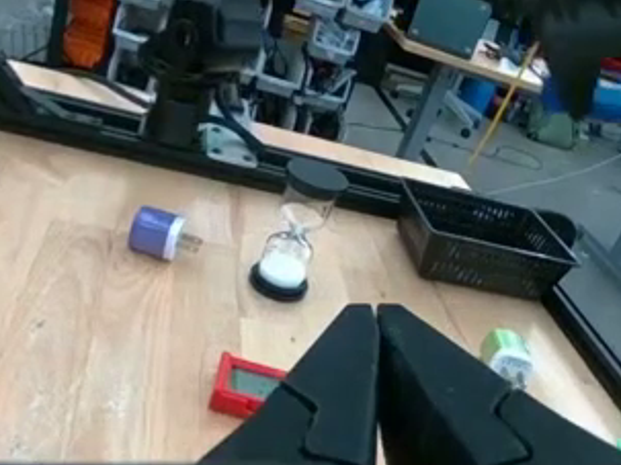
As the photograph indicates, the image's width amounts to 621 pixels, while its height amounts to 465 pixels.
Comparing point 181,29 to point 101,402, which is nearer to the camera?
point 101,402

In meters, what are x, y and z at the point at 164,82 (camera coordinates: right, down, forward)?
(-0.132, -0.135, 0.596)

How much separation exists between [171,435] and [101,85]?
1.583 feet

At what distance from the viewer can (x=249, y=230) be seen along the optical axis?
22.51 inches

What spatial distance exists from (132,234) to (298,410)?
0.433 m

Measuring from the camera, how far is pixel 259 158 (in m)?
0.665

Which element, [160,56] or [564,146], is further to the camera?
[564,146]

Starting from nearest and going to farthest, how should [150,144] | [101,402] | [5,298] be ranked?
1. [101,402]
2. [5,298]
3. [150,144]

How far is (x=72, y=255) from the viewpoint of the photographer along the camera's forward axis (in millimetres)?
463

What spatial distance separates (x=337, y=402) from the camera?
0.232 feet

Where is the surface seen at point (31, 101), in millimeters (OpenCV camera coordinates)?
(-247, -116, 580)

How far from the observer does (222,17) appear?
552 mm

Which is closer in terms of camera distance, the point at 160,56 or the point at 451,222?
the point at 160,56

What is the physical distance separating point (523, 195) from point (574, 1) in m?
3.166

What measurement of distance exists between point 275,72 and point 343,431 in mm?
2271

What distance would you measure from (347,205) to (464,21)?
1651 millimetres

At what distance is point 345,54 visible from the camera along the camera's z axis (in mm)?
2183

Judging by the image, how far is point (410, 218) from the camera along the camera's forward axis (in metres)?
0.621

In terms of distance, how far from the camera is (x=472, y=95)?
13.708 feet

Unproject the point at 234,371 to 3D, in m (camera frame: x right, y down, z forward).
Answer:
(-0.045, 0.081, 0.390)

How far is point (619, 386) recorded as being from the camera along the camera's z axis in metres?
0.524

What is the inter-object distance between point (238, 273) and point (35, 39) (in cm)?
236.3

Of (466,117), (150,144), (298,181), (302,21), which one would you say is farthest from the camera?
(466,117)
